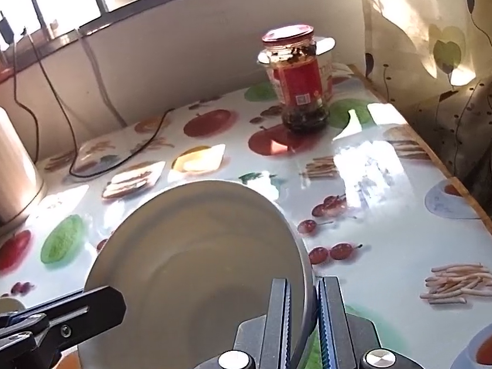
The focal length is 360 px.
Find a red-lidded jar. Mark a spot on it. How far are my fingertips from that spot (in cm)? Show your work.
Where the fingertips would meet: at (301, 294), depth: about 12.9 cm
Red-lidded jar: at (287, 46), depth: about 40.0 cm
Ahead = object depth - fingertip depth = 40.0 - 12.9 = 27.1 cm
Right of the fingertips: about -1.4 cm
Down from the fingertips: about -21.2 cm
Total distance = sqrt(ahead^2 + right^2 + down^2) = sqrt(27.1^2 + (-1.4)^2 + (-21.2)^2) = 34.4 cm
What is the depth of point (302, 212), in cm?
35.8
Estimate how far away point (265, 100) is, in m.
0.59
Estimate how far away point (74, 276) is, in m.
0.35
